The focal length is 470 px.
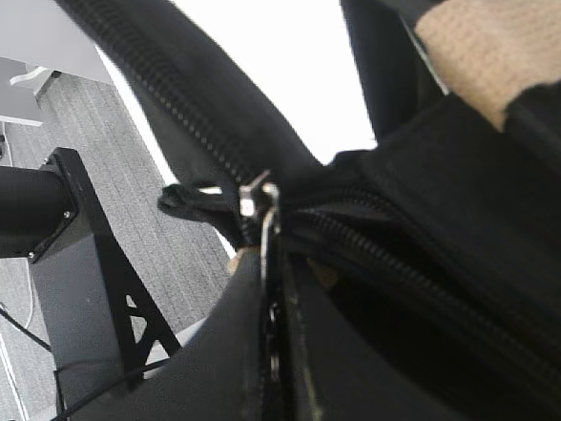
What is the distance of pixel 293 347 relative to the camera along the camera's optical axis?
0.080 m

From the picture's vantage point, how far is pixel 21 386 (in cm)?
188.1

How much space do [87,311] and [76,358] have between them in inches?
1.91

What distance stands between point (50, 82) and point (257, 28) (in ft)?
5.655

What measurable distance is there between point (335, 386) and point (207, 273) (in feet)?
4.241

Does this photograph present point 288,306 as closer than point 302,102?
Yes

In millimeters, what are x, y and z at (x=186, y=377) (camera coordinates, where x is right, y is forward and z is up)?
(-14, 70, -24)

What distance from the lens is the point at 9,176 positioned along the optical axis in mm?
415

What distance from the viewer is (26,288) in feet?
5.976

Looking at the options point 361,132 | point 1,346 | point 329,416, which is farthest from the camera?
point 1,346

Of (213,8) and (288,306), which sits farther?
(213,8)

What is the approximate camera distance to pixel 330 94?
333 millimetres

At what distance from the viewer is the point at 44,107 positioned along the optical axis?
184.2cm

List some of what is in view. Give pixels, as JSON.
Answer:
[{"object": "zipper", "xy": [259, 196]}]

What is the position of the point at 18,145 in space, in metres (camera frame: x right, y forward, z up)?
(-1.105, 1.980, 0.274)

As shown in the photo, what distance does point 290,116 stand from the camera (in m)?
0.356

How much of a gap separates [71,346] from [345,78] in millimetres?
356

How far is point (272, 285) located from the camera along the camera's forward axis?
10.4 cm
